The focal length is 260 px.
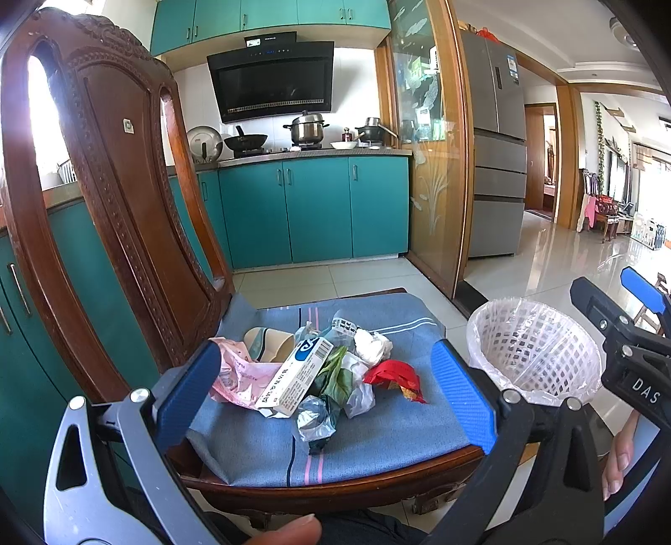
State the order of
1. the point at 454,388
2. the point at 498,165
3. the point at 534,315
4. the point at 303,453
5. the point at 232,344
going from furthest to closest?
1. the point at 498,165
2. the point at 534,315
3. the point at 232,344
4. the point at 303,453
5. the point at 454,388

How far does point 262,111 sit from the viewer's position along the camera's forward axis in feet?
5.688

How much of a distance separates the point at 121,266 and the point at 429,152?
5.285 ft

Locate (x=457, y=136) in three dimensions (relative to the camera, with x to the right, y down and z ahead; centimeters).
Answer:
(66.3, -66.7, 103.5)

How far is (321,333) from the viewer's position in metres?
0.399

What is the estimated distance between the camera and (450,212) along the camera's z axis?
1.249 m

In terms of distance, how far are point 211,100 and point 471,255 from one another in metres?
2.487

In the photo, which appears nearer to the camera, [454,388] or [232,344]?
[454,388]

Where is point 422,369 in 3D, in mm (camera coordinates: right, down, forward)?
(153, 155, 363)

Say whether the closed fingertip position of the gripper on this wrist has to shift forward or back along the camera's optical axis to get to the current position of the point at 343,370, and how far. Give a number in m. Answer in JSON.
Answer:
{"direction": "forward", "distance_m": 0.186}

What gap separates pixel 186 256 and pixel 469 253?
6.284 feet

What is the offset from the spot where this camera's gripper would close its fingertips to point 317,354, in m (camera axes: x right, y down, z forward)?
(-0.009, 0.077, 0.203)

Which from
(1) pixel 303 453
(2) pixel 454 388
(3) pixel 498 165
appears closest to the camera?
(2) pixel 454 388

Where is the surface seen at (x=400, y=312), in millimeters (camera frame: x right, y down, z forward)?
(155, 85, 507)

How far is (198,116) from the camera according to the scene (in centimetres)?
172.6

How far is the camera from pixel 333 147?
1.661 m

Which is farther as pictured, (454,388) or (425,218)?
(425,218)

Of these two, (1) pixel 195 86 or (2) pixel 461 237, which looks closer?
(2) pixel 461 237

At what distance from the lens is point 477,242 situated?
5.619 ft

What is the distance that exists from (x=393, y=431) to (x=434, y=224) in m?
1.401

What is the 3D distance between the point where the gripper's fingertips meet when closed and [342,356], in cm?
21.7

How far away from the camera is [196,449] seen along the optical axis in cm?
22.0

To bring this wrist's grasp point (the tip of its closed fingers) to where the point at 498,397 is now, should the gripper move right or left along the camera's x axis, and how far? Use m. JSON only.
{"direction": "right", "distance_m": 0.058}

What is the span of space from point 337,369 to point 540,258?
2.505 metres

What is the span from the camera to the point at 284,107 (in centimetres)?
174.4

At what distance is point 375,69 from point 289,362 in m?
2.421

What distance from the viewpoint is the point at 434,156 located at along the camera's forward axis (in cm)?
131.8
